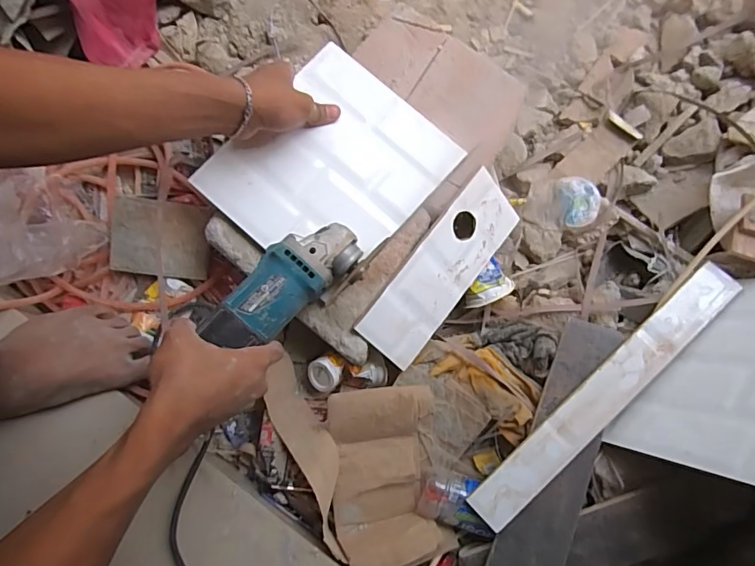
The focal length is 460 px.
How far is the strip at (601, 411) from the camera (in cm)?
53.3
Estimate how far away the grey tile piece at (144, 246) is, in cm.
60.4
